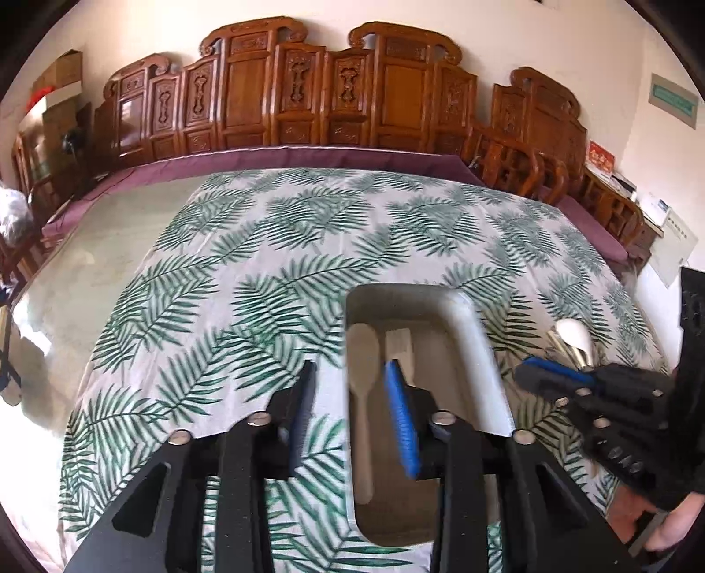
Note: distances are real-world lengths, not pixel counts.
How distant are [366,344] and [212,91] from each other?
1354 mm

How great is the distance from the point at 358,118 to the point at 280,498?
1.259 metres

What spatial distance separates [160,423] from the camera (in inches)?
7.15

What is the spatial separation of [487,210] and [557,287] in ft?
0.760

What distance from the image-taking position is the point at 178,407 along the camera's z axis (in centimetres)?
19.7

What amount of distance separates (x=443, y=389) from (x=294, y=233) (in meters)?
0.286

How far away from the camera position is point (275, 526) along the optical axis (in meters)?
0.143

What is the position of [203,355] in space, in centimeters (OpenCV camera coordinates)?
(-14.7, 5.5, 23.6)

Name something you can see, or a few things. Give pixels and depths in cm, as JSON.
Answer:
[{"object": "long grey tray", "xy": [478, 353], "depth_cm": 21.7}, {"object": "pale plastic spoon", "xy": [364, 353], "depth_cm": 23.7}]

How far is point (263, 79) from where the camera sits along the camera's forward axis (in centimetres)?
85.4

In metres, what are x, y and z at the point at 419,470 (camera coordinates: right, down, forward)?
(0.020, 0.052, 0.069)

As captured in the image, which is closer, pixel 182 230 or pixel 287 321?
pixel 287 321

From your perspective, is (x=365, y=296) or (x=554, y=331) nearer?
(x=365, y=296)

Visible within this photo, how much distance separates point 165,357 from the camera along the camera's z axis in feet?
0.747

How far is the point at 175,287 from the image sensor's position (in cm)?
29.1

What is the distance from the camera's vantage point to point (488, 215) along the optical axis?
19.03 inches

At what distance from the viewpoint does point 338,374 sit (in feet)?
0.785

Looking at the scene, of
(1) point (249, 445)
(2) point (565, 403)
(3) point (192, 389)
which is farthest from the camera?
(3) point (192, 389)
